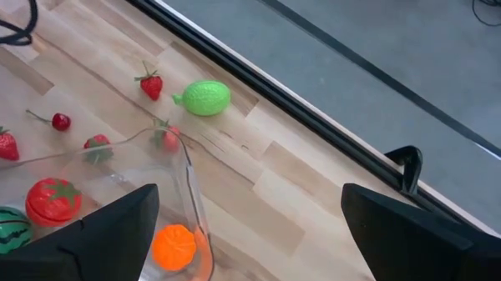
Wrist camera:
**Question:** Does the red round fruit @ (60, 119) lie closer than 50 centimeters to the tips of the claw?
**Answer:** yes

**Question:** Would the hand remain short of the tomato @ (53, 197) following a 33 centimeters forward move along its axis?
**Answer:** no

**Question:** To get the tool pointing straight at the tomato @ (53, 197), which way do I go and by how much, in cm? Positive means right and down.
**Answer:** -20.7, 9.6

